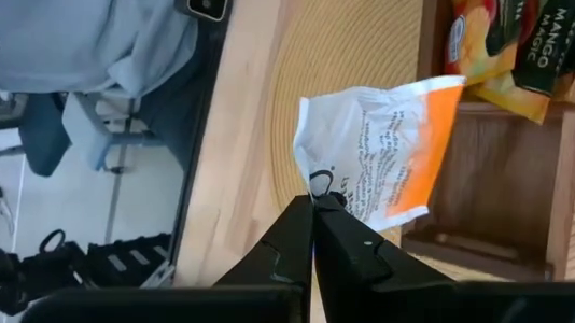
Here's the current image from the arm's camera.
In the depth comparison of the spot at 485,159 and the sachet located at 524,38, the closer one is the sachet located at 524,38.
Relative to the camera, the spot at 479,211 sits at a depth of 0.224 meters.
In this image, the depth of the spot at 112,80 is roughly 0.730 meters.
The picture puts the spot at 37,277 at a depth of 0.533 meters.
